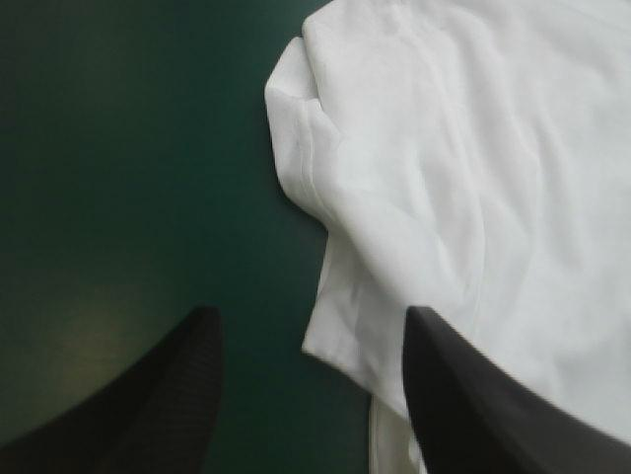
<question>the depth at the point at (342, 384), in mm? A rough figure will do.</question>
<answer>224</answer>
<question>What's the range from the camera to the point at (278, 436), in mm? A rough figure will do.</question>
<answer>216</answer>
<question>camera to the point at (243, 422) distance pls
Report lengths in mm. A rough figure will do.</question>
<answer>218</answer>
